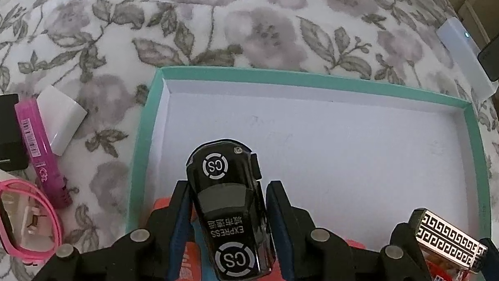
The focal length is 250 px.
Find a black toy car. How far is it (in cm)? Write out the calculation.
Location: (222, 170)
Opposite edges: (199, 218), (264, 202)
Apparent size = √((264 − 199)² + (218 − 202)²) = 67 px
Physical size ≈ 2.9 cm
Depth = focal length × physical size ÷ apparent size = 250 × 2.9 ÷ 67 = 10.8 cm
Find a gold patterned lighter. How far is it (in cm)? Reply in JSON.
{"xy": [422, 218], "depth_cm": 10.7}
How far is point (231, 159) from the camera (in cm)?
11.2
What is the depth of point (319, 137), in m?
0.178
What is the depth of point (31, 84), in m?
0.194
